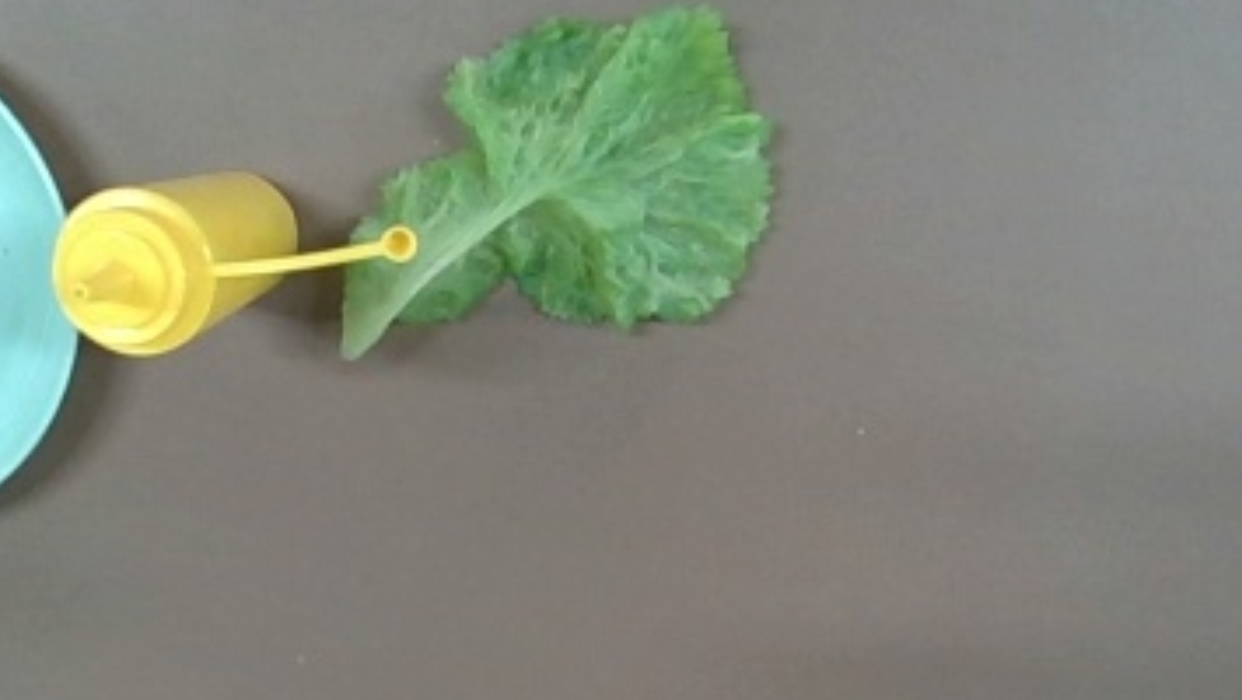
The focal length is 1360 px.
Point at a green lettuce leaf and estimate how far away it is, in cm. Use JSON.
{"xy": [607, 190], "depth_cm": 48.5}
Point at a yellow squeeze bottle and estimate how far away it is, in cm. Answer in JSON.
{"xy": [162, 260], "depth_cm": 37.4}
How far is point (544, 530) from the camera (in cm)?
54.1
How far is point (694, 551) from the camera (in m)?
0.54
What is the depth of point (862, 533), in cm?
52.9
